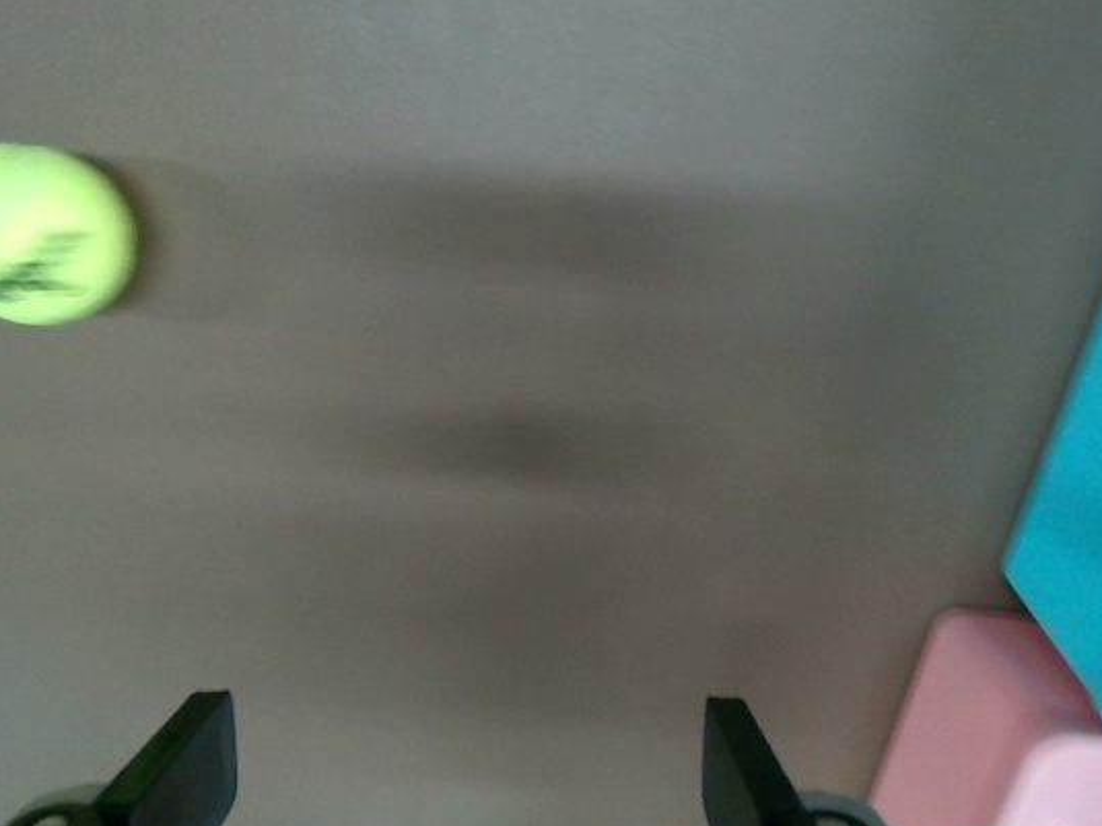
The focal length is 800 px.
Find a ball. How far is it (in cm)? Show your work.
Position in the image: (23, 227)
Opposite edges: (19, 321), (31, 147)
Apparent size = √((31 − 19)² + (321 − 147)²) = 174 px
Actual size ≈ 6.7 cm
Distance = focal length × actual size ÷ apparent size = 800 × 6.7 ÷ 174 = 30.8 cm
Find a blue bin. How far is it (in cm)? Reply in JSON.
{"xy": [1094, 555], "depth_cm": 32.6}
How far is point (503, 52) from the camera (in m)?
0.31
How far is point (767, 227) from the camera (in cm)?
33.5
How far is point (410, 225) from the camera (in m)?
0.34
